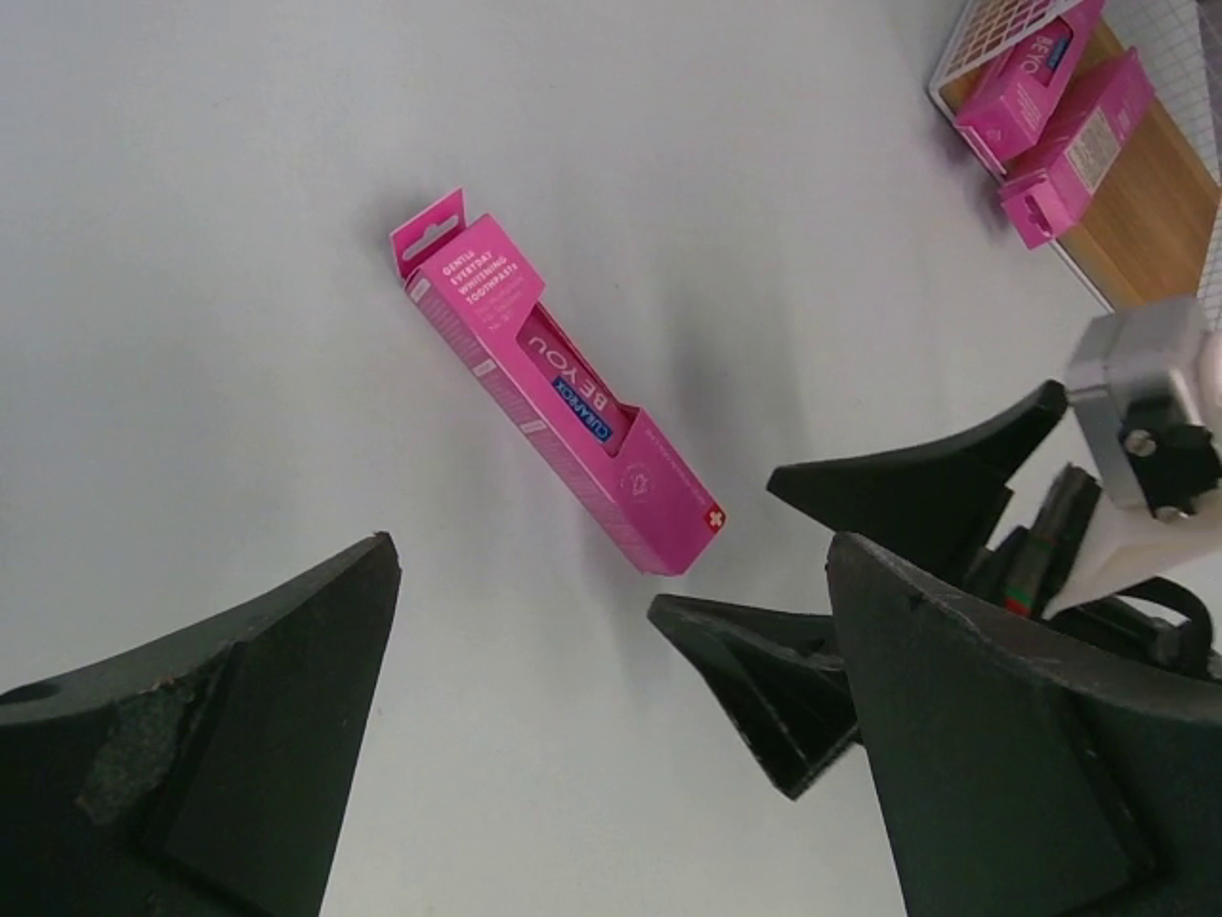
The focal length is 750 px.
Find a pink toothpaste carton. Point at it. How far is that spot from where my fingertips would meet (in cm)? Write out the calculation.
Where the fingertips would meet: pixel (608, 553), depth ≈ 14.9 cm
Pink toothpaste carton: pixel (1020, 86), depth ≈ 43.2 cm
Ahead = object depth - fingertip depth = 43.2 - 14.9 = 28.3 cm
Right of the fingertips ≈ 23.7 cm
Down from the fingertips ≈ -23.8 cm
Straight-line distance = √(ahead² + right² + down²) = √(28.3² + 23.7² + (-23.8)²) = 43.9 cm
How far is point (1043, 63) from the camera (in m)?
0.457
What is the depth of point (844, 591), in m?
0.139
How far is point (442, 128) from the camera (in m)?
0.309
